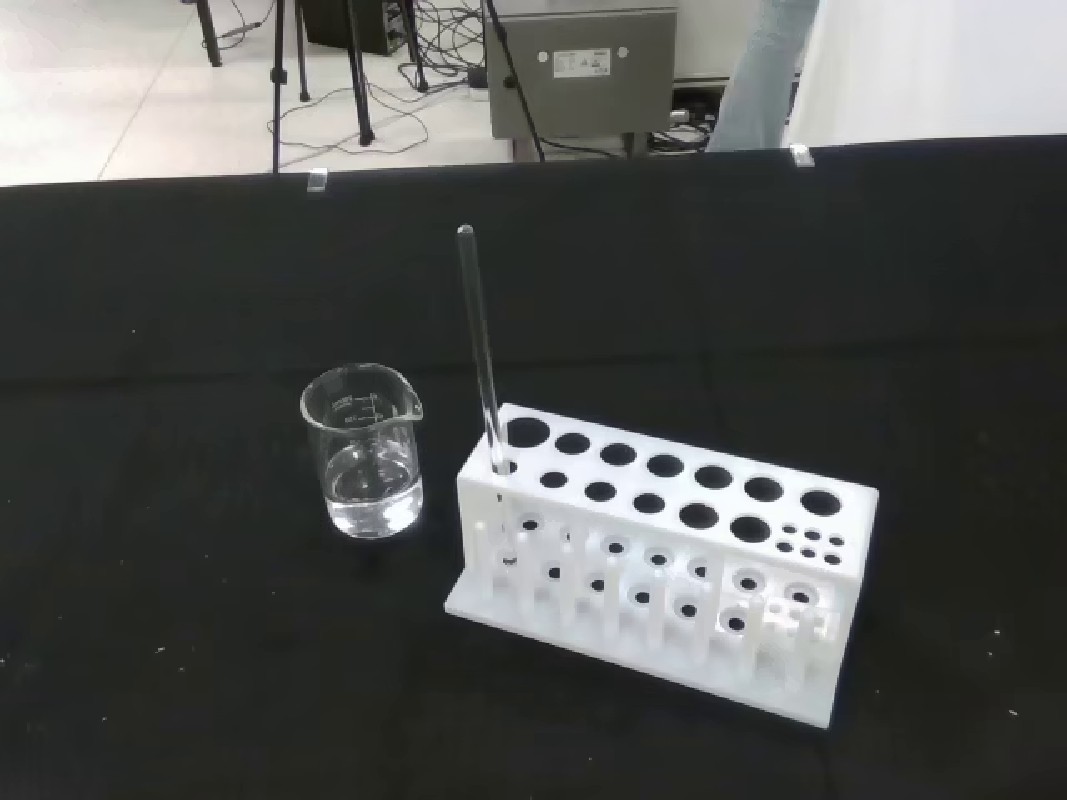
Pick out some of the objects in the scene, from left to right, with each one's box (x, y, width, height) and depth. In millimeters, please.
- black tripod: [270, 0, 158, 175]; 2038 mm
- clear glass beaker: [300, 365, 123, 173]; 680 mm
- white test tube rack: [445, 405, 432, 323]; 561 mm
- glass stirring rod: [457, 225, 53, 250]; 487 mm
- gray metal box: [485, 0, 192, 140]; 2352 mm

